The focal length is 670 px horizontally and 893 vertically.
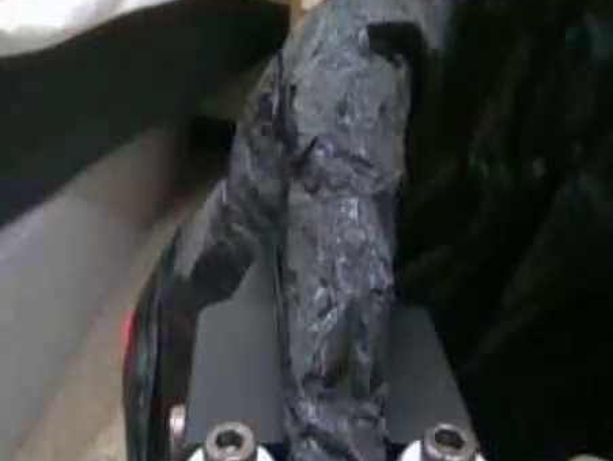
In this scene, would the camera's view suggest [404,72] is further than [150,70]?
No

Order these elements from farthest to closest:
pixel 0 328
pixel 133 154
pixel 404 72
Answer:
pixel 133 154
pixel 0 328
pixel 404 72

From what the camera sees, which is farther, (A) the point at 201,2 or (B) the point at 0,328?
(A) the point at 201,2

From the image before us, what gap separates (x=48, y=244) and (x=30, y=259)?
3.2cm

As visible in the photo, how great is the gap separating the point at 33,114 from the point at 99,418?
0.252m

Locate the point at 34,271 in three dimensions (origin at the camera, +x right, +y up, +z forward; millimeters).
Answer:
(-249, -28, 588)

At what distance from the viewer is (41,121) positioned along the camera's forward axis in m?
0.545

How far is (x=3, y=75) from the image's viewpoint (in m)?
0.488

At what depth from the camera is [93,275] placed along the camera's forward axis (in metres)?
0.732

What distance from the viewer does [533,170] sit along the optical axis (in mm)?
206

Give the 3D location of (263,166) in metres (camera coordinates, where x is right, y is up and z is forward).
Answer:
(-0.010, 0.010, 0.143)

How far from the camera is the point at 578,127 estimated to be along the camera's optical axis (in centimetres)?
20.3

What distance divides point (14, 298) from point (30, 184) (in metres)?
0.076

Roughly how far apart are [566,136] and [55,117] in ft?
1.518

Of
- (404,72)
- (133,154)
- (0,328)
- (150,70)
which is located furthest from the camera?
(133,154)

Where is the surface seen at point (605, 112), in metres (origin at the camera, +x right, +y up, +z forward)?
(0.085, 0.025, 0.202)

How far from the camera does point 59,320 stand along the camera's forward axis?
2.141 feet

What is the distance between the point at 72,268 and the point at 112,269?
0.409 ft

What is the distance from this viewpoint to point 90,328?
74.4cm

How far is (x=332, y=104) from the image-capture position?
0.126 m

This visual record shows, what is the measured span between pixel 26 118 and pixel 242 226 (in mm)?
436

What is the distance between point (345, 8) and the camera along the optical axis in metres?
0.141
